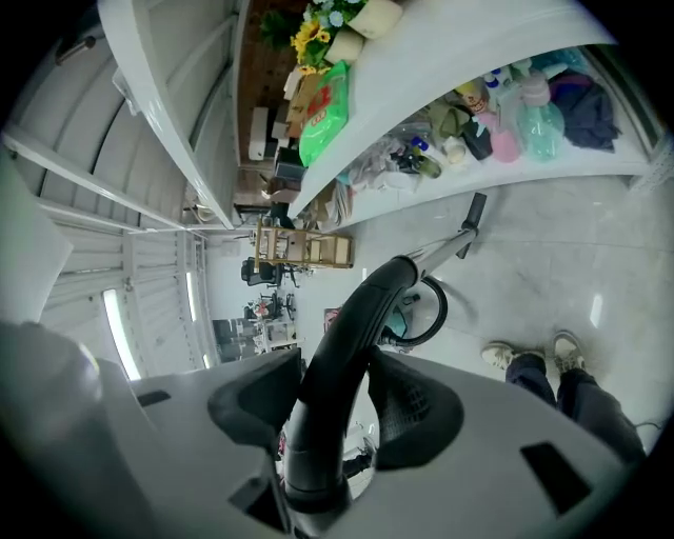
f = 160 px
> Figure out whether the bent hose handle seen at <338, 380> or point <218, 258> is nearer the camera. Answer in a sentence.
Between the bent hose handle seen at <338, 380> and point <218, 258>, the nearer to the camera turns out to be the bent hose handle seen at <338, 380>.
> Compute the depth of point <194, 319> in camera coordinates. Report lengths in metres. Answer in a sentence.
Along the camera's viewing axis, point <194, 319> is 3.162 m out.
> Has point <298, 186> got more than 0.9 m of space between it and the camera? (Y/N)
N
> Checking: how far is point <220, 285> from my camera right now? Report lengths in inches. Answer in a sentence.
The camera is separated from point <220, 285> by 185.2 in.
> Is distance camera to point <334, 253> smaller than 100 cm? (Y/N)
N
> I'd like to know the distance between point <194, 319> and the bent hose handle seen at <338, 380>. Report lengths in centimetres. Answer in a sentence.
The real-world distance between point <194, 319> and the bent hose handle seen at <338, 380> is approximately 482.3 cm.
